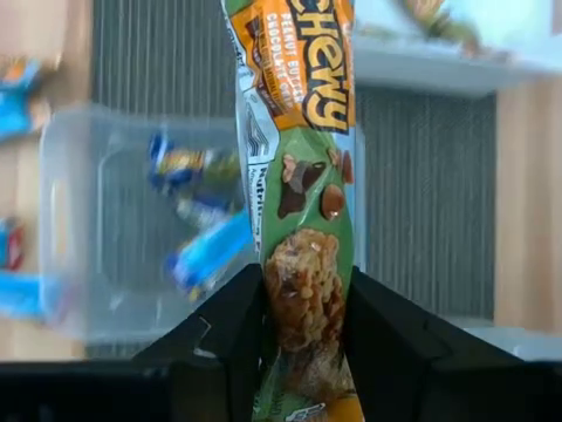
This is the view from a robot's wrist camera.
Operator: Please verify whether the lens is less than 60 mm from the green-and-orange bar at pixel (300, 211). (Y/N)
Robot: N
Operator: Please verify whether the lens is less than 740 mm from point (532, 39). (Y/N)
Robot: Y
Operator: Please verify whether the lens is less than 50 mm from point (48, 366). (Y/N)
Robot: Y
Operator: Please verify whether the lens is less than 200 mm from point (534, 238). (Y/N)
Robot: N
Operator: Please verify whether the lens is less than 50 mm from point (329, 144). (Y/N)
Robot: N
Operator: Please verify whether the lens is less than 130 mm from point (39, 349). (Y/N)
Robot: N
